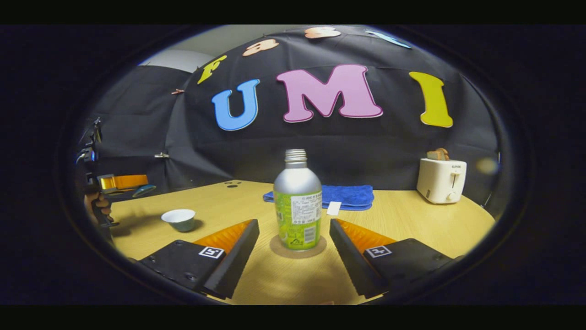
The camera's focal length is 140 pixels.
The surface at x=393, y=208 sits 30.8 centimeters from the camera.
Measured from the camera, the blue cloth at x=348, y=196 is 39.6 centimeters away.
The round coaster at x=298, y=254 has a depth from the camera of 18.6 centimeters.
